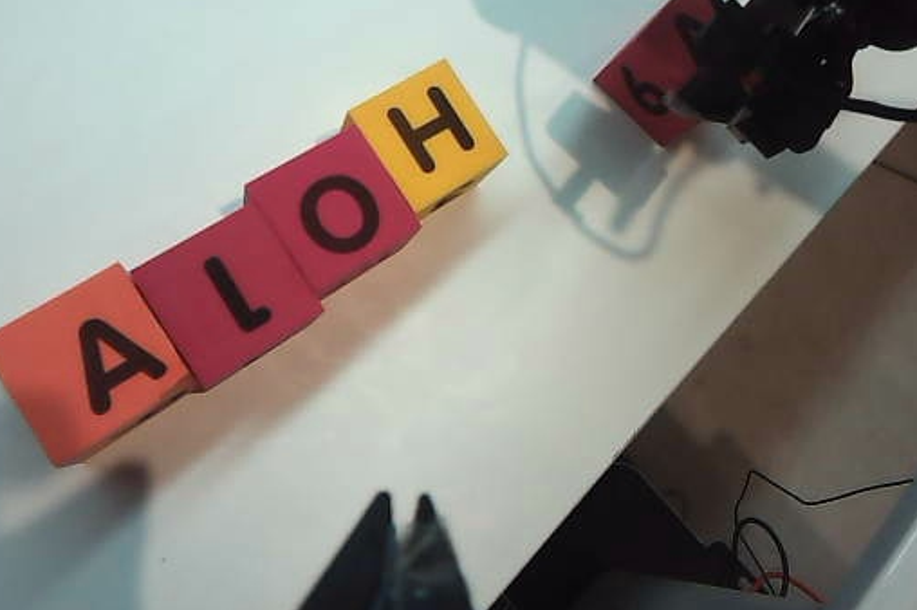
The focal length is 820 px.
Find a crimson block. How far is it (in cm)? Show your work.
Pixel: (226, 291)
Edges: (167, 331), (287, 255)
Size in pixels = sqrt((287 - 167)**2 + (331 - 255)**2) = 142 px
Actual size ~ 4.9 cm
Depth = focal length * actual size / size in pixels = 820 * 4.9 / 142 = 28.3 cm
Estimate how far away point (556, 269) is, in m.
0.394
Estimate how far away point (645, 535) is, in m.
1.002
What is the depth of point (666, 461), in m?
1.177
